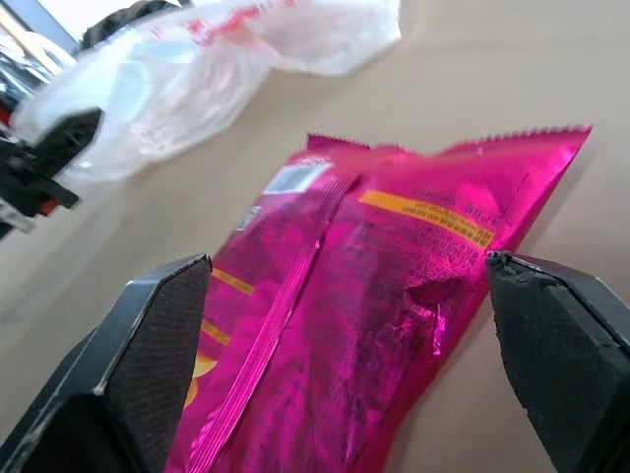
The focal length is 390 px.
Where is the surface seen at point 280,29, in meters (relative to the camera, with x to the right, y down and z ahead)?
(-0.021, -0.144, 0.269)

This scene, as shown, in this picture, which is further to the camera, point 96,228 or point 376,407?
point 96,228

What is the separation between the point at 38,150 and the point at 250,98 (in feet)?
0.51

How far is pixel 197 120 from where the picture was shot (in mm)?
313

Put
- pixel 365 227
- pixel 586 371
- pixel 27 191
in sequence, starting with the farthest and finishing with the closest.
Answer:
pixel 27 191 > pixel 365 227 > pixel 586 371

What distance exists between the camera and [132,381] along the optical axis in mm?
61

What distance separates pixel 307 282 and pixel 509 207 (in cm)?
6.7

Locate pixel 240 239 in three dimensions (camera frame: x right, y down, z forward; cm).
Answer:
(-3.0, 0.2, 16.6)

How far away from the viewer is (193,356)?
8.6 centimetres

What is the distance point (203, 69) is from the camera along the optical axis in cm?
29.7

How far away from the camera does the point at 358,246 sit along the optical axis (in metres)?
0.13

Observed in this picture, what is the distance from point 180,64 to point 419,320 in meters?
0.28

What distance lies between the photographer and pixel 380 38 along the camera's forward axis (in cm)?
24.8

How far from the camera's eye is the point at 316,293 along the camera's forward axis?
5.10 inches

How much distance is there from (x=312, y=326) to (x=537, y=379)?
0.07m

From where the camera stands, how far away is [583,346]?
62 mm

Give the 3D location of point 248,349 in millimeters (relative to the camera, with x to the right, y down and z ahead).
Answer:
(-21, 38, 130)

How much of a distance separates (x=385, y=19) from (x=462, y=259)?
0.20 m

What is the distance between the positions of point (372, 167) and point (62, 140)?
0.748ft

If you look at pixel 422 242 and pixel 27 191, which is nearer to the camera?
pixel 422 242

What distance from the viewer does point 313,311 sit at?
126 mm

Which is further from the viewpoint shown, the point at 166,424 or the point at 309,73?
the point at 309,73

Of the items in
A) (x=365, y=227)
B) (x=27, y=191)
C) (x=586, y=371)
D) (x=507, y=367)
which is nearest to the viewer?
(x=586, y=371)
